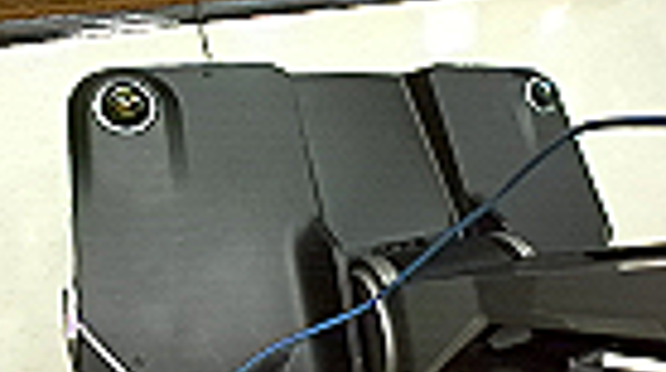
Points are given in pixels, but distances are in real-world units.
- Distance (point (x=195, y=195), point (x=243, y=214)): 0.050 metres
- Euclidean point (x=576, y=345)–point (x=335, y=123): 0.357 metres
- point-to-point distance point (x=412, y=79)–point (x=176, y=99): 0.313 metres
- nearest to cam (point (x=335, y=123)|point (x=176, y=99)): Point (x=176, y=99)
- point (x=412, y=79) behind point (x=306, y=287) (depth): 0.174 metres
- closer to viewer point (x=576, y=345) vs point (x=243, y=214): Point (x=576, y=345)
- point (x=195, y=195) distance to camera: 0.437 metres
